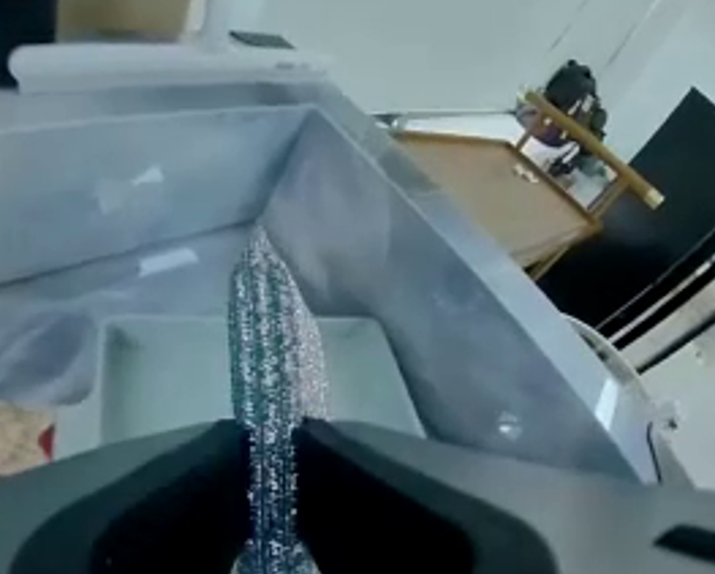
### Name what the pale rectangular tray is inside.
The large grey basin.

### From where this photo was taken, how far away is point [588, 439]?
0.242 metres

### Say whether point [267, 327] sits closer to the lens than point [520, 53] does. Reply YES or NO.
YES

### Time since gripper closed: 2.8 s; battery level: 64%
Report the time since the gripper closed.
The gripper closed 2.8 s ago.

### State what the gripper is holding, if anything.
The gripper is holding a sparkly, silvery scrubbing pad.

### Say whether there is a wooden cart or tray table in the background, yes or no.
Yes, there is.

